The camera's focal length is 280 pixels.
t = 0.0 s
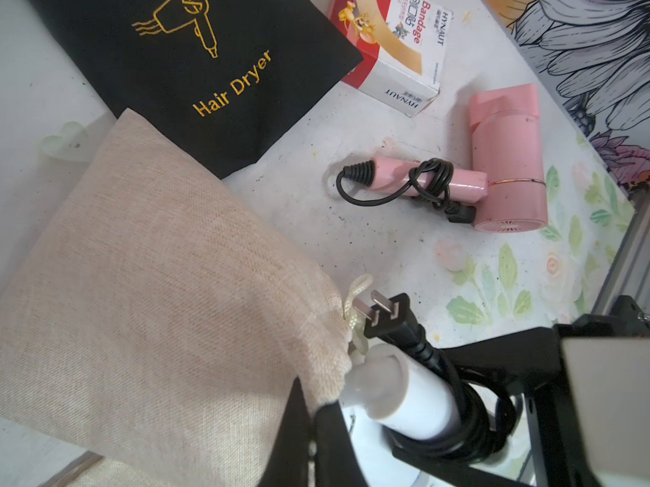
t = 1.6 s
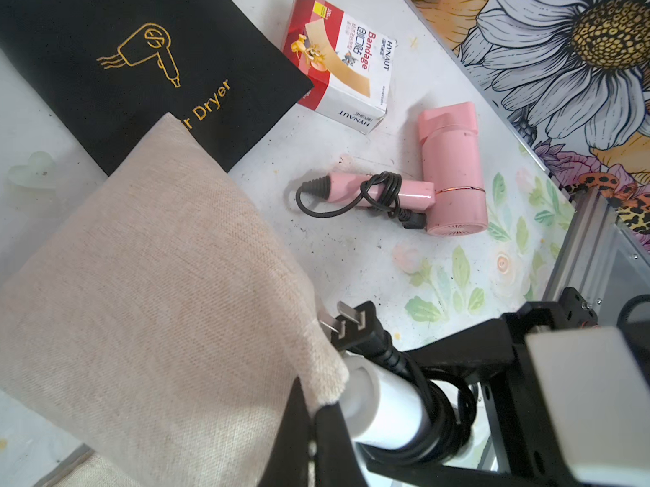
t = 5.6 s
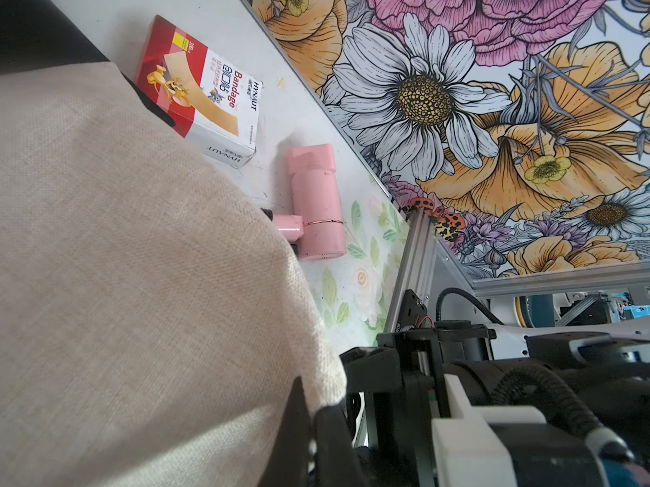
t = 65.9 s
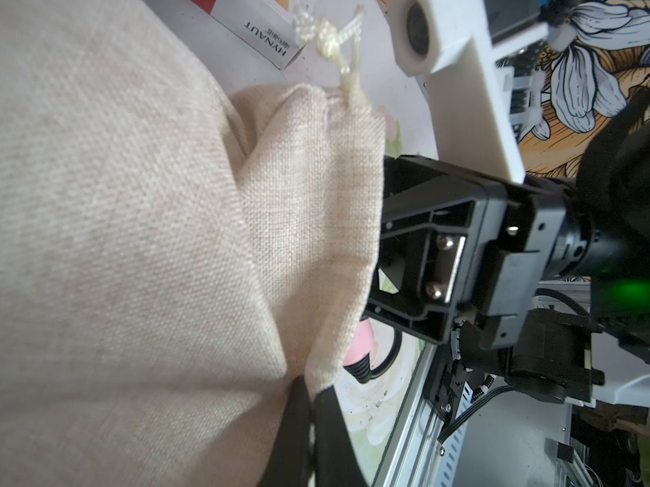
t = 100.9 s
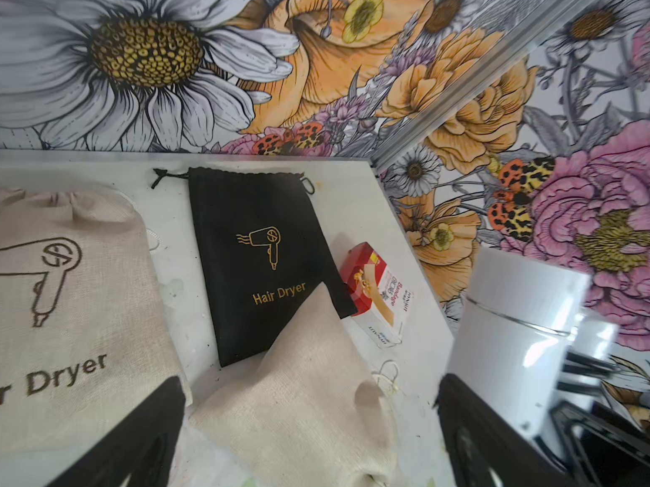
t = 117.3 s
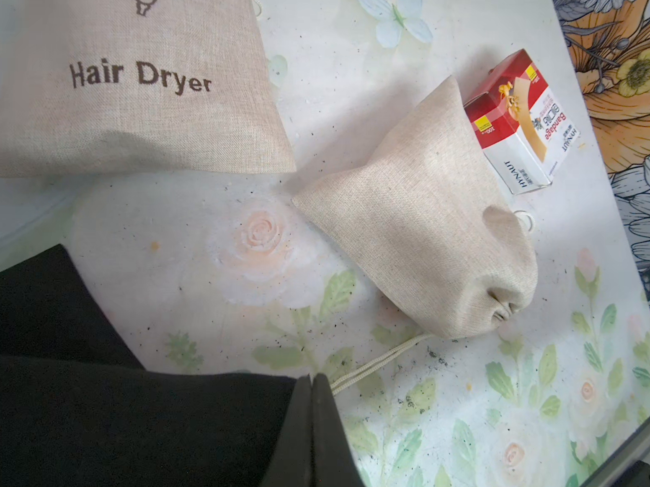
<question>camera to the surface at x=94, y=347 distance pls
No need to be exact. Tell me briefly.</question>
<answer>199 mm, roughly.</answer>
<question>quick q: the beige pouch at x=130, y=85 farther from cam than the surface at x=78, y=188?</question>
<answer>no</answer>
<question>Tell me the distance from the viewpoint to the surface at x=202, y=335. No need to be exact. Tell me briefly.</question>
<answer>The camera is 231 mm from the surface at x=202, y=335.</answer>
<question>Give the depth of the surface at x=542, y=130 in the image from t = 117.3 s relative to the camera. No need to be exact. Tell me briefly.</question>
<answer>About 360 mm from the camera.</answer>
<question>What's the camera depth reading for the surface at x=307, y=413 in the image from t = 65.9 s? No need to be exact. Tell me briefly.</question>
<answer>76 mm or so.</answer>
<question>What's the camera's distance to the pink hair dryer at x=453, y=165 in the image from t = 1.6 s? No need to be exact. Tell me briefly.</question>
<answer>The depth is 337 mm.</answer>
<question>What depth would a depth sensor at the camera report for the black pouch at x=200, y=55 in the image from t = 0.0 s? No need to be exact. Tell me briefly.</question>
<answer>257 mm, roughly.</answer>
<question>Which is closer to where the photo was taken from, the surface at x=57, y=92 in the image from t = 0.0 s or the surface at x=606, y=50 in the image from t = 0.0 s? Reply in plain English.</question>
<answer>The surface at x=57, y=92 in the image from t = 0.0 s, by the look of it.</answer>
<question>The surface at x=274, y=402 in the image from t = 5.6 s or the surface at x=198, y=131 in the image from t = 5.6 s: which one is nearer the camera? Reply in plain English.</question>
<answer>The surface at x=274, y=402 in the image from t = 5.6 s, by the look of it.</answer>
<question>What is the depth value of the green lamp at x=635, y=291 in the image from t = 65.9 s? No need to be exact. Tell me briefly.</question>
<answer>Roughly 166 mm from the viewpoint.</answer>
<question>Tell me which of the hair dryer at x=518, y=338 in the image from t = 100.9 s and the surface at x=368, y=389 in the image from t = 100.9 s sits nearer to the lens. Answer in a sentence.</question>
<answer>The hair dryer at x=518, y=338 in the image from t = 100.9 s is nearer.</answer>
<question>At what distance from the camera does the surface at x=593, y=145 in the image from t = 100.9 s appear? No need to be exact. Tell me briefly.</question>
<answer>That's 500 mm.</answer>
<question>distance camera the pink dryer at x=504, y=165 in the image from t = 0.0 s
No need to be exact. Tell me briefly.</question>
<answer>Its depth is about 306 mm.</answer>
